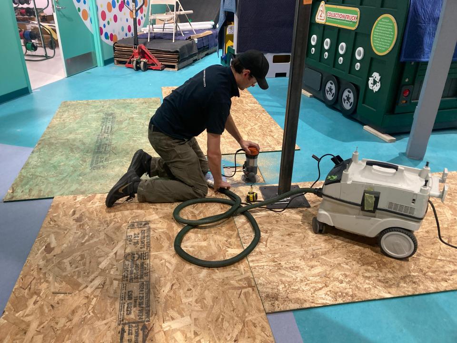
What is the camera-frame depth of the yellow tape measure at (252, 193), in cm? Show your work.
Edge pixels: (252, 185), (246, 201)
Actual span across the view ≈ 14.5 cm
Span in the image = sqrt((252 - 246)^2 + (201 - 185)^2) = 17 px
Focal length ≈ 360 px
Distance = focal length * actual span / span in the image = 360 * 14.5 / 17 = 307.1 cm
